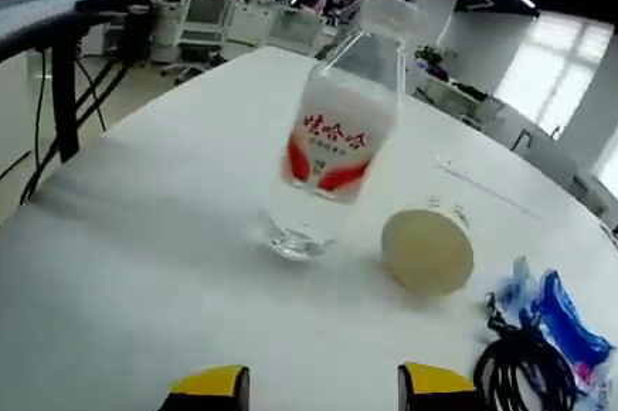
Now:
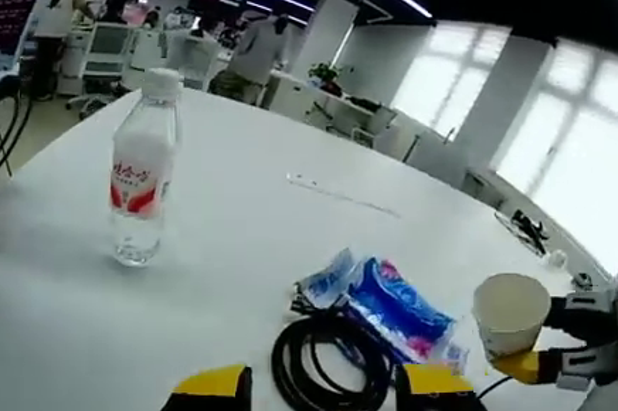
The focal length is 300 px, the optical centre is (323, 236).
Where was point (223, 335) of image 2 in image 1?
[420, 360]
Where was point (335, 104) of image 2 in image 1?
[439, 89]
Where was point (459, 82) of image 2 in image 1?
[564, 79]
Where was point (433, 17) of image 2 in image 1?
[535, 7]
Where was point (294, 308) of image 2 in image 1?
[493, 325]
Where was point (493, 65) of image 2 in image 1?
[598, 64]
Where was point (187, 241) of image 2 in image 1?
[360, 230]
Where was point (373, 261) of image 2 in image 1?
[555, 276]
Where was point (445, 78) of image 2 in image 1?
[550, 73]
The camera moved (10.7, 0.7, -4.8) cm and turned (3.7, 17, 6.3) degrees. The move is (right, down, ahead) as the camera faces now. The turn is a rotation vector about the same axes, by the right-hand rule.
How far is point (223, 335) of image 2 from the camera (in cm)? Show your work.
In image 1: (420, 360)
Lens distortion: too large to triangulate
Depth ~ 24.1 cm
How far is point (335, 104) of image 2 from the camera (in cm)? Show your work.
In image 1: (439, 89)
Lens distortion: too large to triangulate
Depth ~ 347.5 cm
